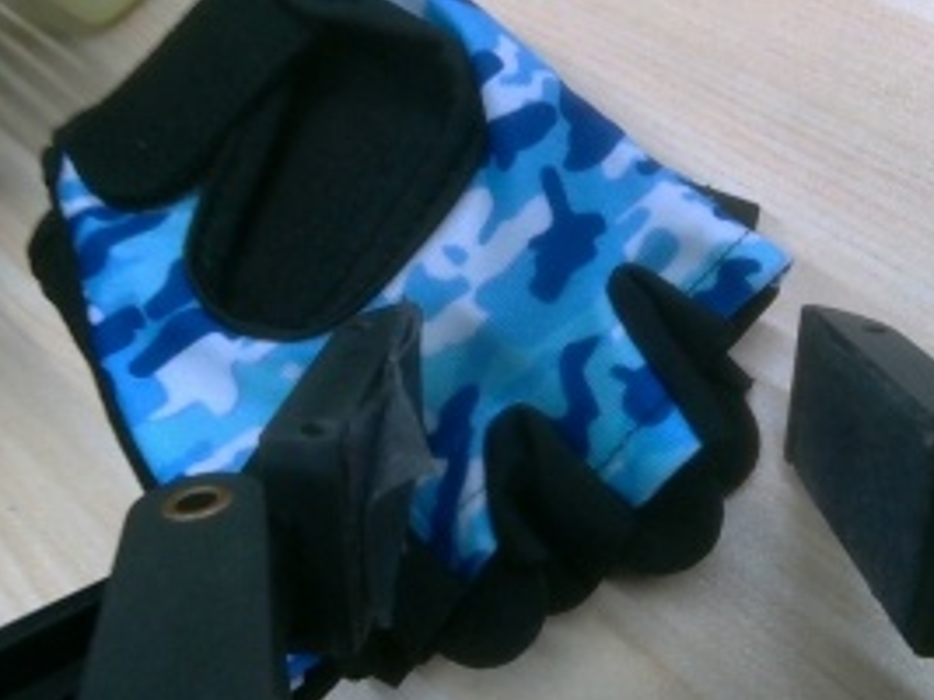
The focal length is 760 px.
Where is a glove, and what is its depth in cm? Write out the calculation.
Pixel: (341, 162)
Opposite edges: (110, 96), (698, 559)
Apparent span = √((698 − 110)² + (559 − 96)²) = 748 px
Actual span ≈ 12.0 cm
Depth = focal length × actual span / apparent span = 760 × 12.0 / 748 = 12.2 cm
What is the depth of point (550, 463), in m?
0.098
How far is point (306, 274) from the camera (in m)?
0.114
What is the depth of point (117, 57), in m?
0.177
